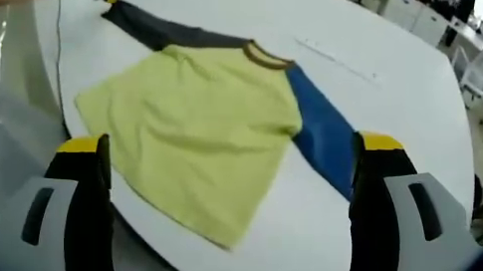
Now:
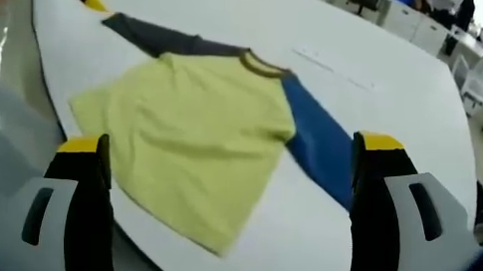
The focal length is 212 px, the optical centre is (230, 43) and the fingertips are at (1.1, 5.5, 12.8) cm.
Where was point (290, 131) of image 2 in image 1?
[296, 124]
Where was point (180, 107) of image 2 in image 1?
[185, 101]
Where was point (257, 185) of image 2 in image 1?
[264, 180]
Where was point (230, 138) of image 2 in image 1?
[236, 133]
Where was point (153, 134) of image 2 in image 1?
[159, 129]
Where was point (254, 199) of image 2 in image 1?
[261, 194]
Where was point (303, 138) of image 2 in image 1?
[309, 132]
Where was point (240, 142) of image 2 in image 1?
[246, 137]
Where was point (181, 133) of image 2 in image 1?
[187, 127]
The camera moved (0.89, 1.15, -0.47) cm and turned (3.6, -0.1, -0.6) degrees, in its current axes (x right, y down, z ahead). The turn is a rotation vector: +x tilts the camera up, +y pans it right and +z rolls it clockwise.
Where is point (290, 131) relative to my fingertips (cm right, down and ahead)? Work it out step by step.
Match in image 1: (296, 124)
Lens distortion: too large to triangulate
Depth ~ 32.4 cm
Right of the camera ~ 10.1 cm
Down from the camera ~ 14.6 cm
Offset = (right, down, depth) - fingertips = (10.1, 14.6, 32.4) - (1.1, 5.5, 12.8) = (9.0, 9.1, 19.6) cm
Between the fingers? no
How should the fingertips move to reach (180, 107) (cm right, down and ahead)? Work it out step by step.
Match in image 1: (185, 101)
Lens distortion: small
With the camera's turn undone = (185, 101) rotated by (-3.6, 0.1, 0.6) degrees = (184, 115)
Parallax in y = 115 - 107 = 8 px, too small to triangulate
Depth ~ 36.8 cm
Right of the camera ~ -9.0 cm
Down from the camera ~ 11.6 cm
Offset = (right, down, depth) - fingertips = (-9.0, 11.6, 36.8) - (1.1, 5.5, 12.8) = (-10.1, 6.1, 24.0) cm
Between the fingers? no
